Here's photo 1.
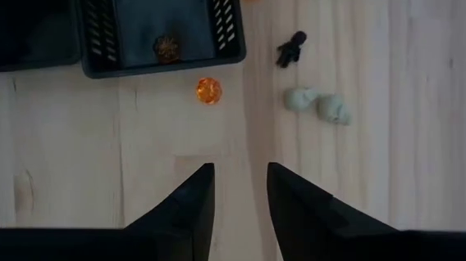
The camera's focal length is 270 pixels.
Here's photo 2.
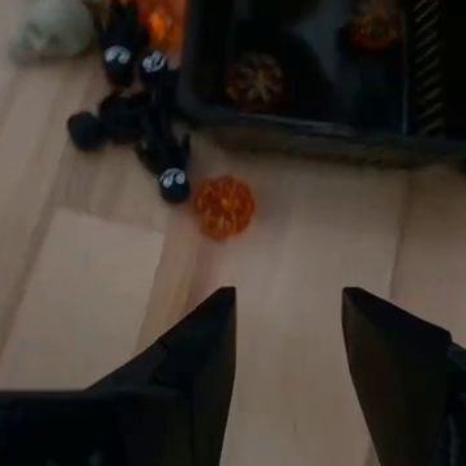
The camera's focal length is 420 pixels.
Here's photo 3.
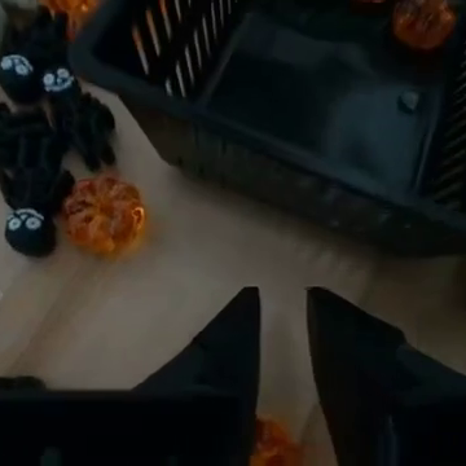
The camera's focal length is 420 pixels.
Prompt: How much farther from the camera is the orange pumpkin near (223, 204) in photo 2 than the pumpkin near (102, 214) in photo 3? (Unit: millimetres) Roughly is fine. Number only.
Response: 44

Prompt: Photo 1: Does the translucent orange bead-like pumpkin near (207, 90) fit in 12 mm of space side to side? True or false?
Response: false

